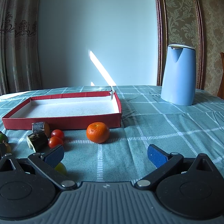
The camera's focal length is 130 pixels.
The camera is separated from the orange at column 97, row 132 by 23 centimeters.
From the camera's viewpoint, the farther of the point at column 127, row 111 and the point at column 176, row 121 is the point at column 127, row 111.
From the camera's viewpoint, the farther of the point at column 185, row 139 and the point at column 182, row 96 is the point at column 182, row 96.
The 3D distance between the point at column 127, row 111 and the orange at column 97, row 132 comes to 16 centimeters.
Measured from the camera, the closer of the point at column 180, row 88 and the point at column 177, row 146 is the point at column 177, row 146.
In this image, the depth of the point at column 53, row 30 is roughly 103 centimeters.
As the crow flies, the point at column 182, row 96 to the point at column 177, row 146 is 28 centimeters.
